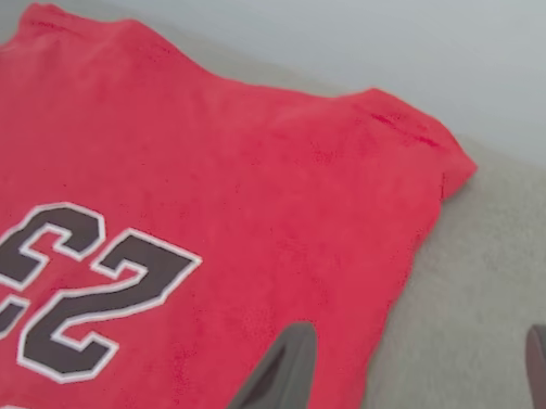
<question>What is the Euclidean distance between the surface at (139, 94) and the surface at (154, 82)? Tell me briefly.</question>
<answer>The distance is about 1.4 cm.</answer>
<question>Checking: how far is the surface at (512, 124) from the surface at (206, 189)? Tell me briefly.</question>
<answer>About 32.9 cm.</answer>
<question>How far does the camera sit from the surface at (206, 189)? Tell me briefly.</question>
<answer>The surface at (206, 189) sits about 32.4 cm away.</answer>
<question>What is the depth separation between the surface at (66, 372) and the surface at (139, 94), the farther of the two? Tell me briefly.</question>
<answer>My estimate is 13.8 cm.</answer>
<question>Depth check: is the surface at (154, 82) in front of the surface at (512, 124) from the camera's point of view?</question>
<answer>yes</answer>
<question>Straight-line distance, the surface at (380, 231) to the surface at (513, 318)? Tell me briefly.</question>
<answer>About 8.3 cm apart.</answer>
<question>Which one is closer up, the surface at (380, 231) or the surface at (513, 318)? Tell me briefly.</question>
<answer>The surface at (513, 318) is nearer.</answer>
